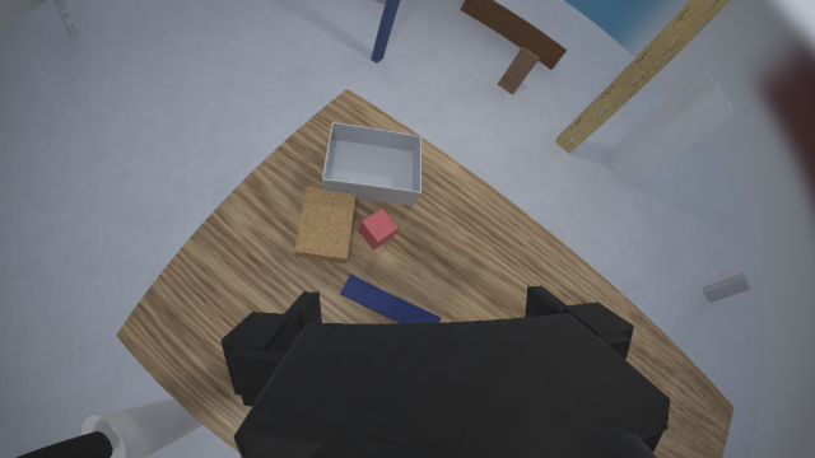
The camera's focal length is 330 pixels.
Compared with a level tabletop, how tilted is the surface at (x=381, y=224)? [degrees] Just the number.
0
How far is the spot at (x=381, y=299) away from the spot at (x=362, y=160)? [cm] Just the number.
23
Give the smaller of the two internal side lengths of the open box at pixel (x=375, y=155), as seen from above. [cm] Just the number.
11
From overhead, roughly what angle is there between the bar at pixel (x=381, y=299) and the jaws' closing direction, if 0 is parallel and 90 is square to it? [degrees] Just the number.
24
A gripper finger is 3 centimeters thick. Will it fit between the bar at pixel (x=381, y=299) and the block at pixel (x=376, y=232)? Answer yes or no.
Yes.
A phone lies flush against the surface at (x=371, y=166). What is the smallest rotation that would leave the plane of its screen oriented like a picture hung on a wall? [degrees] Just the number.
90
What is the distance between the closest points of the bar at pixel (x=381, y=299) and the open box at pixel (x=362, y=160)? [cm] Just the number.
12
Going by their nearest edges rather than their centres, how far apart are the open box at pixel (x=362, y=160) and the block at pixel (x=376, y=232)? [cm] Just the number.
3
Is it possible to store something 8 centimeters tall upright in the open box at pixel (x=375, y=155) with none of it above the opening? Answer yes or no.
No.
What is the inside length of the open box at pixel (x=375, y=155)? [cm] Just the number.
15
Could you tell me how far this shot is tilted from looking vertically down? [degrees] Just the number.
27
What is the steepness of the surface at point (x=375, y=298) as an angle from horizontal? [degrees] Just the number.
0
